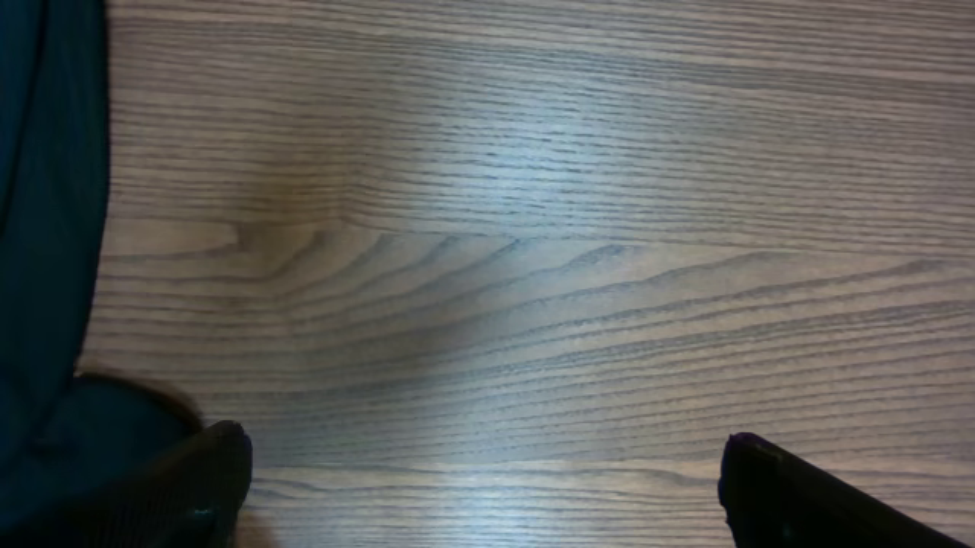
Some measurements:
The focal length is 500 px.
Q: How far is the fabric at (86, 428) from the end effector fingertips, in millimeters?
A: Approx. 229mm
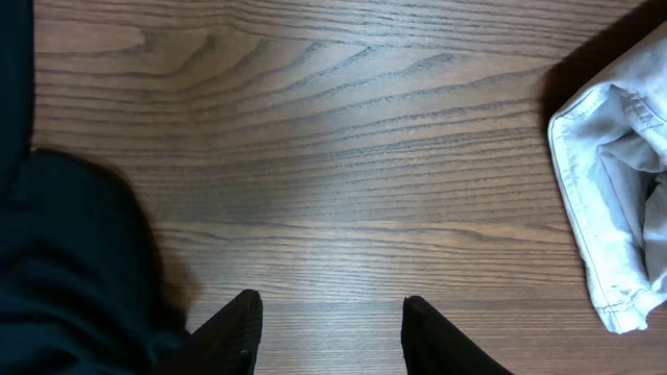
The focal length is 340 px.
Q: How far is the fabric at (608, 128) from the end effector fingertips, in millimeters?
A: Approx. 244mm
